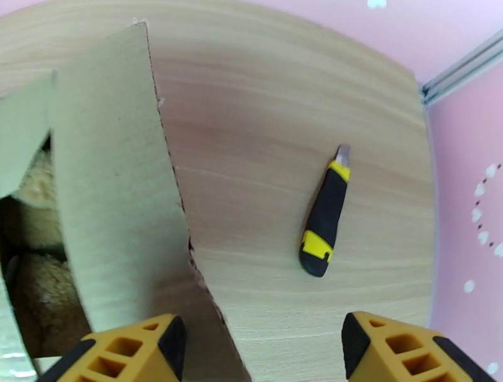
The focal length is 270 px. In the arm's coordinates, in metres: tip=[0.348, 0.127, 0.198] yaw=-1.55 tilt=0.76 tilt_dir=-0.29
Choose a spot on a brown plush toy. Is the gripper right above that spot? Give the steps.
Brown plush toy: pixel (55, 321)
Where the gripper would land: (212, 285)
Error right in the picture: about -0.130 m
Error up in the picture: about -0.028 m
Picture right, in the arm's axes = (cos(yaw), sin(yaw)) = (cos(-1.55), sin(-1.55)) = (0.021, -1.000)
Picture up, in the arm's axes = (-sin(yaw), cos(yaw)) = (1.000, 0.021)
Move = error right * picture right + error up * picture up = -0.130 * (0.021, -1.000) + (-0.028) * (1.000, 0.021) = (-0.031, 0.129) m
New position = tip + move = (0.348, 0.127) + (-0.031, 0.129) = (0.317, 0.256) m
Distance to move = sqrt((-0.031)^2 + 0.129^2) = 0.133 m
Lined up (within 0.02 m)? 0.133 >= 0.02, so no
